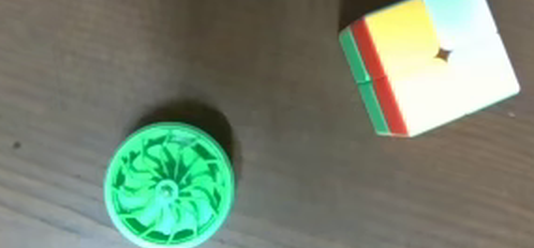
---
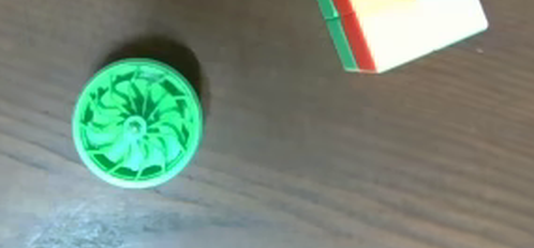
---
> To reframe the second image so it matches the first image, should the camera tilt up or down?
up
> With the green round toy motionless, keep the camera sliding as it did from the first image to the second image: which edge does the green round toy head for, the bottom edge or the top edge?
the top edge
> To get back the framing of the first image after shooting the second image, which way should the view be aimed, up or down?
up
